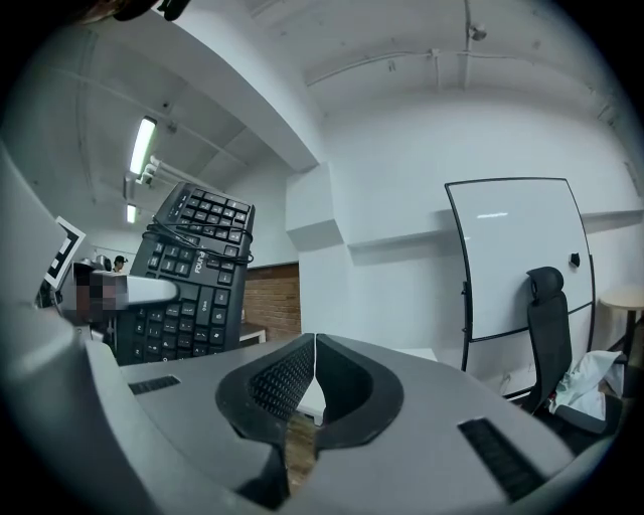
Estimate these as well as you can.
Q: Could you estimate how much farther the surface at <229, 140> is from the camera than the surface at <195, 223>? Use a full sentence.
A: Compared with the surface at <195, 223>, the surface at <229, 140> is farther from the lens by 54.2 inches.
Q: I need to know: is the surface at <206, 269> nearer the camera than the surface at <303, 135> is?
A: Yes.
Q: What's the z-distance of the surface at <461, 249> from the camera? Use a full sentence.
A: The z-distance from the camera to the surface at <461, 249> is 33.0 inches.
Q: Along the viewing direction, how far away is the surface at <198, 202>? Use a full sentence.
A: Judging by eye, the surface at <198, 202> is 7.8 inches from the camera.
